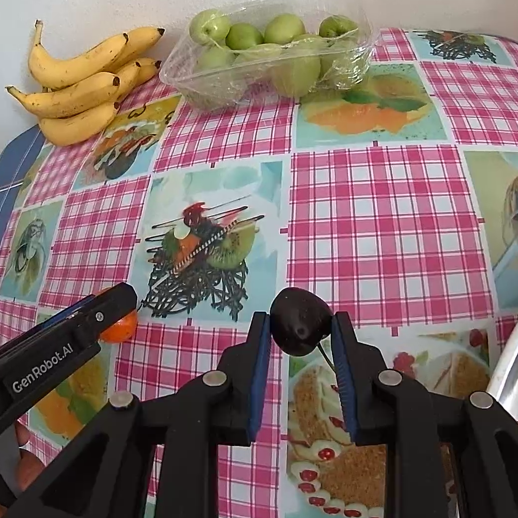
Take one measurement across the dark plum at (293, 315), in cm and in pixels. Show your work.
Physical span: about 2.6 cm
Edges: (275, 297), (320, 342)
Span in pixels = sqrt((320 - 275)^2 + (342 - 297)^2) = 64 px
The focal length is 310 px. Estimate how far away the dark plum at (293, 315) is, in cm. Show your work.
Distance from the camera = focal length * physical span / span in pixels = 310 * 2.6 / 64 = 12.6 cm
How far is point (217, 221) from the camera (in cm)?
20.8
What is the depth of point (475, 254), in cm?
16.4
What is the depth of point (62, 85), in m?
0.256
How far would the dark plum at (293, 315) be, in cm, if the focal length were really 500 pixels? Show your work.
Distance from the camera = focal length * physical span / span in pixels = 500 * 2.6 / 64 = 20.3 cm
